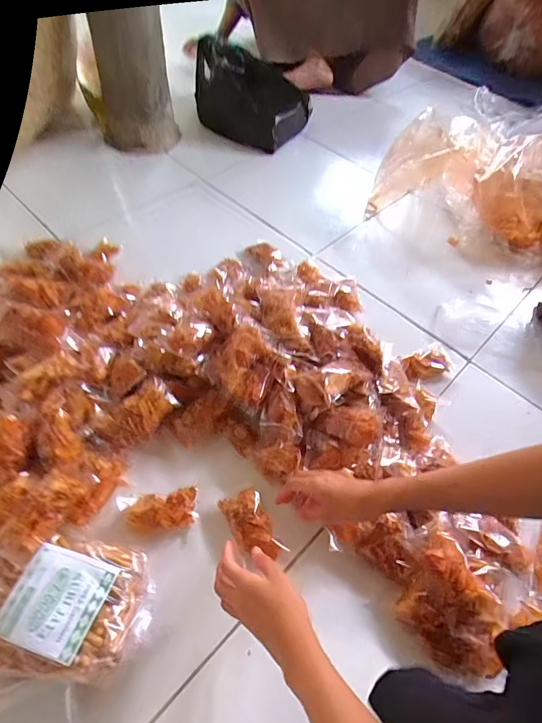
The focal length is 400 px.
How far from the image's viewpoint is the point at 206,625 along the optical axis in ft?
1.610

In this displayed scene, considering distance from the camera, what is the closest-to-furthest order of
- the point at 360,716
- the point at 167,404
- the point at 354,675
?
the point at 360,716 → the point at 354,675 → the point at 167,404

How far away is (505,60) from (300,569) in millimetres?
2033

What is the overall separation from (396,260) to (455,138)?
1.863ft

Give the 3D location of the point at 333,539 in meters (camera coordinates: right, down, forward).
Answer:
(0.081, 0.231, 0.513)

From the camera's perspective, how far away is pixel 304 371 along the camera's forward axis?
622 millimetres

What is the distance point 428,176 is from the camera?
100.0cm

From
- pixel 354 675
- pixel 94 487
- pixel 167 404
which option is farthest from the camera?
pixel 167 404

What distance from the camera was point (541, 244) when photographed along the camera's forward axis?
910mm

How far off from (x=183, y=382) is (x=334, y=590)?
354mm

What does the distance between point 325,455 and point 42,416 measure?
1.296ft

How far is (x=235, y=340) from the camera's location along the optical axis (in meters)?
0.617

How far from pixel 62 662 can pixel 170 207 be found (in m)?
1.046

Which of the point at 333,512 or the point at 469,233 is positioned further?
the point at 469,233

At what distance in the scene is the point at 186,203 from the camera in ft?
3.557

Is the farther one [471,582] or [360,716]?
[471,582]

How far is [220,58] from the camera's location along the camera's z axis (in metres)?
1.121

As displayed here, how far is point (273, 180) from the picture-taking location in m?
1.282

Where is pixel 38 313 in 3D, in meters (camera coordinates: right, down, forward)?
(-0.365, -0.075, 0.622)

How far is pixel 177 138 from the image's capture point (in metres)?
1.146

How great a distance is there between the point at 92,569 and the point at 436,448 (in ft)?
1.584

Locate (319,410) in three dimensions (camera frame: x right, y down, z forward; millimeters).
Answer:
(72, 73, 584)

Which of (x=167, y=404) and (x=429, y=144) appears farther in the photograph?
(x=429, y=144)
